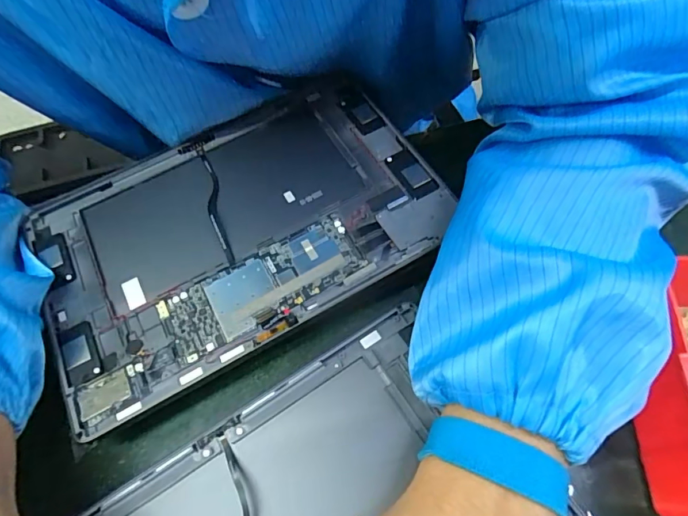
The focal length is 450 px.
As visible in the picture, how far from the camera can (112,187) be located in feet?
1.028

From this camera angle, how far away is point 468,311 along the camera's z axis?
0.205 meters

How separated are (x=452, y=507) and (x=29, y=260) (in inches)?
11.02

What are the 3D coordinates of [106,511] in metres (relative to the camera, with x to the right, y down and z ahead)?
(-0.118, 0.126, 0.222)

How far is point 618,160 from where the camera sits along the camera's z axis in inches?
9.07

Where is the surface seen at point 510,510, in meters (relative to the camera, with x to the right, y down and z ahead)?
(0.062, 0.094, 0.166)

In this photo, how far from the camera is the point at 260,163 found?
319 mm

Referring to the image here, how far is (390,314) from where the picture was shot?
0.259 meters

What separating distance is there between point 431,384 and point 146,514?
0.159 metres

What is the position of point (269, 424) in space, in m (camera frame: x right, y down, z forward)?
(-0.040, 0.089, 0.238)

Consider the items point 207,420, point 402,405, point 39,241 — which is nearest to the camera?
point 402,405

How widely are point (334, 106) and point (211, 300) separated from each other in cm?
16.9

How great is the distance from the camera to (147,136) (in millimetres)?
347

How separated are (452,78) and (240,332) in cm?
25.5

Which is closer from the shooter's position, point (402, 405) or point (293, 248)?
point (402, 405)

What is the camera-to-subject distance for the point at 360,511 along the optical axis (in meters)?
0.218

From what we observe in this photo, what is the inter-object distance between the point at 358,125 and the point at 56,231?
0.220m

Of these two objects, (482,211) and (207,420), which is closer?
(482,211)

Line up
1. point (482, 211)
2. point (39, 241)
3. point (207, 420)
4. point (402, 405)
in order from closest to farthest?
1. point (482, 211)
2. point (402, 405)
3. point (207, 420)
4. point (39, 241)

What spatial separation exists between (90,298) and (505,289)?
0.243 metres

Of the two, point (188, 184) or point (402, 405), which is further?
point (188, 184)

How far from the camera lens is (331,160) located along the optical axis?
12.33 inches

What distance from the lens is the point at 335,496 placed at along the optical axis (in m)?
0.222
